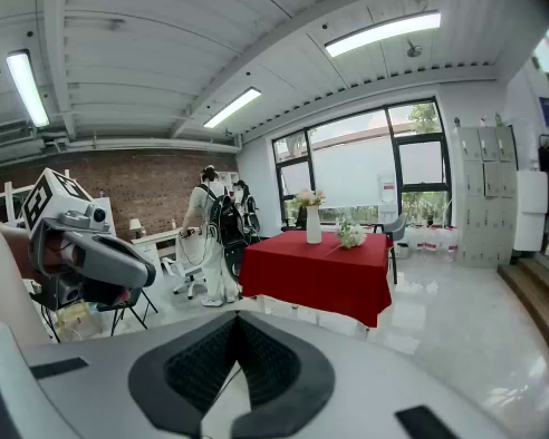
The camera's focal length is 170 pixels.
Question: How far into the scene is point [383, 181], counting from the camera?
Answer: 2.44 metres.

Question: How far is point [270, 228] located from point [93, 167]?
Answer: 4.19 metres.

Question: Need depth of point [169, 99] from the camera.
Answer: 1.99 metres.

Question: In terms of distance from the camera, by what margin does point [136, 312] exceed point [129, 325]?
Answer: 0.21 metres.

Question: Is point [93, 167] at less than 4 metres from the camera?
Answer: Yes.

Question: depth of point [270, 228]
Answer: 4.43 metres.

